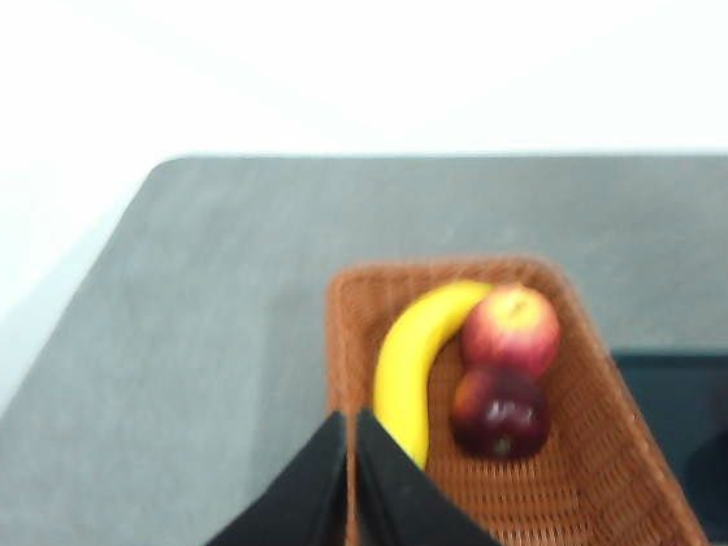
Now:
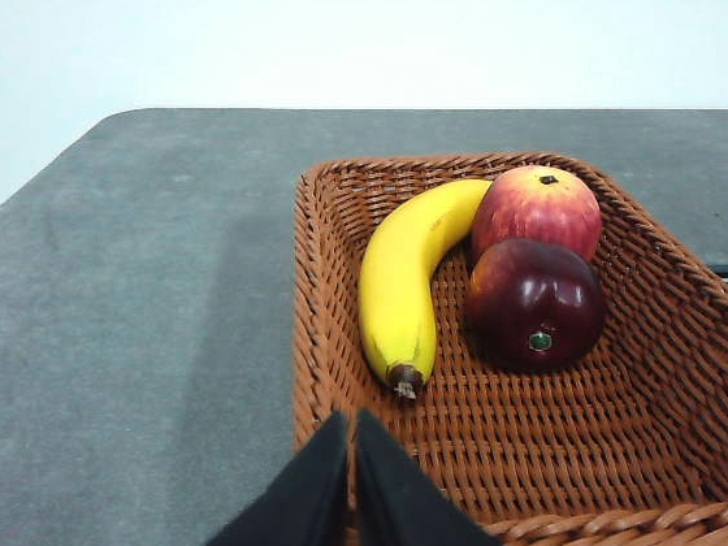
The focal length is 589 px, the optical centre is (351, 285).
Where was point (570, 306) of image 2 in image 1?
[523, 424]
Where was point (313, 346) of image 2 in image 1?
hidden
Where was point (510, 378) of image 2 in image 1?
[482, 463]
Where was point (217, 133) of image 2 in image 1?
[255, 183]
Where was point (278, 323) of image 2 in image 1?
[314, 401]
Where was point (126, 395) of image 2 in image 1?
[209, 468]
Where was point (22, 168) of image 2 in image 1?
[85, 201]
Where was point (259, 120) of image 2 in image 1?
[291, 165]
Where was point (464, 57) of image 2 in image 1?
[474, 108]
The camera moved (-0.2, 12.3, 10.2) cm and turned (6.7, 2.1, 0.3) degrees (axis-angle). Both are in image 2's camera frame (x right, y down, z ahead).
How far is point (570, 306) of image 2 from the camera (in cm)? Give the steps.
Match in image 1: (523, 424)
Lens distortion: small
Corrected for the turn = (523, 424) rotated by (-6.7, -2.1, -0.3) degrees = (506, 496)
Disparity in y = 496 − 306 = 190 px
Pixels from centre = 496 − 285 = 211 px
Depth = (focal length × move down − pixels from centre × move ahead) / disparity = (589 × 12.3 − 211 × 10.2) / 190 = (7244.7 − 2152.2) / 190 = 5092.5 / 190 = 26.8 cm
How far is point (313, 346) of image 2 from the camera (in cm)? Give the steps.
Match in image 1: hidden, so can't triangulate
Depth ≈ 22.7 cm
